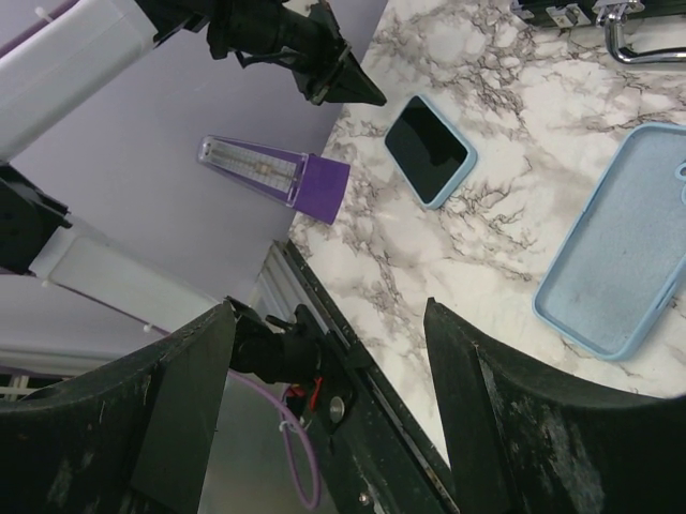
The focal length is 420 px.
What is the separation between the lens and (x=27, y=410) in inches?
2.38

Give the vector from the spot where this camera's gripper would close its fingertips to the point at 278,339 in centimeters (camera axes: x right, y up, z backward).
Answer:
(-7.6, -7.8, -36.1)

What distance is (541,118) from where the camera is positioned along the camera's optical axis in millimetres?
356

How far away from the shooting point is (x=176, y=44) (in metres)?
0.582

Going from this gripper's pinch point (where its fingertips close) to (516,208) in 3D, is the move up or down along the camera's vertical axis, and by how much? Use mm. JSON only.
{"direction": "up", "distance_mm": 63}

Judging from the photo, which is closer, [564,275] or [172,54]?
[564,275]

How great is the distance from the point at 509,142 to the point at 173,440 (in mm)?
371

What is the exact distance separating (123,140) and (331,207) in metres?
0.320

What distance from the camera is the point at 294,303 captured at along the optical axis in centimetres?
66.3

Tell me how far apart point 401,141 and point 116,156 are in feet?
1.386

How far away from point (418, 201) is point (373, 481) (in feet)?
0.974

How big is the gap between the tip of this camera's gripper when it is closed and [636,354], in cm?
22.1

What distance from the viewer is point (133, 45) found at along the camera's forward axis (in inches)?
14.02

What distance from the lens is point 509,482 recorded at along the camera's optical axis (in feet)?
0.241

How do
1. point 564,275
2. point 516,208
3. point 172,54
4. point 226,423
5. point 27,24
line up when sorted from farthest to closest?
point 226,423 → point 172,54 → point 27,24 → point 516,208 → point 564,275

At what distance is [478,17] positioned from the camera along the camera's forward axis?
1.482 feet

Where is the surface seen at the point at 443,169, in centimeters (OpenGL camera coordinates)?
(9.9, 9.1, -42.6)

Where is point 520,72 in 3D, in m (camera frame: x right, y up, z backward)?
(0.162, 0.174, -0.388)

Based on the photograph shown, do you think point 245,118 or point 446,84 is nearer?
point 446,84

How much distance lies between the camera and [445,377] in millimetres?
119

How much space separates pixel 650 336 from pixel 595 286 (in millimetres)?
45

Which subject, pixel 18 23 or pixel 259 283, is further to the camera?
pixel 259 283

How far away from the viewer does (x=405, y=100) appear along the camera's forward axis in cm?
53.1

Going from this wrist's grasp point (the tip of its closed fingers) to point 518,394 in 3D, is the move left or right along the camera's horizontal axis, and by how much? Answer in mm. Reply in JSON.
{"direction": "right", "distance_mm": 36}

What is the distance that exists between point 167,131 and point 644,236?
0.611 metres

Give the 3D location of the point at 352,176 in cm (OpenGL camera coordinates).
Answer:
(0.9, 11.9, -60.2)

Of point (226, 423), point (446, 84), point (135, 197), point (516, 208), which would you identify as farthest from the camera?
point (226, 423)
